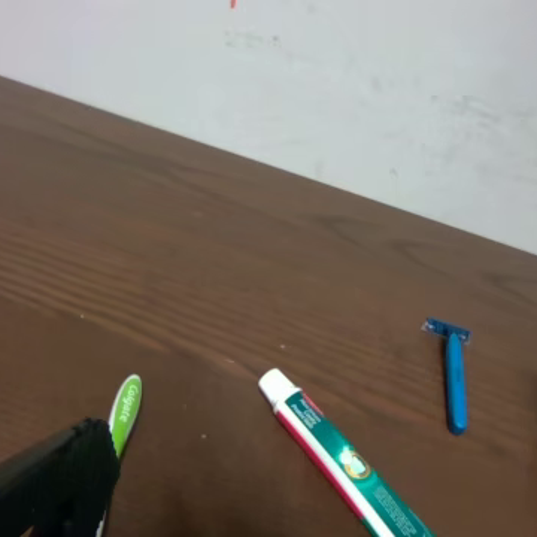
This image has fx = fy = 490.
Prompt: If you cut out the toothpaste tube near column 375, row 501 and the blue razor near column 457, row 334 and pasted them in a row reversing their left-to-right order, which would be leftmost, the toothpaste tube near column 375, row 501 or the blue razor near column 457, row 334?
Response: the blue razor

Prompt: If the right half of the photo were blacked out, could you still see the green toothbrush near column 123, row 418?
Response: yes

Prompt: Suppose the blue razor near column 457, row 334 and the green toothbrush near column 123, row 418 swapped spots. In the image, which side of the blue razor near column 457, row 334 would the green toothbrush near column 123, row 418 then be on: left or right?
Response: right

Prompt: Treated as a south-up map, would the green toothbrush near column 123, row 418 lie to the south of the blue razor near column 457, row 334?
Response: no

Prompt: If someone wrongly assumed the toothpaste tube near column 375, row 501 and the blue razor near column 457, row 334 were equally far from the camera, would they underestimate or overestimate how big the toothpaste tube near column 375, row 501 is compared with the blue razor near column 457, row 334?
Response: overestimate

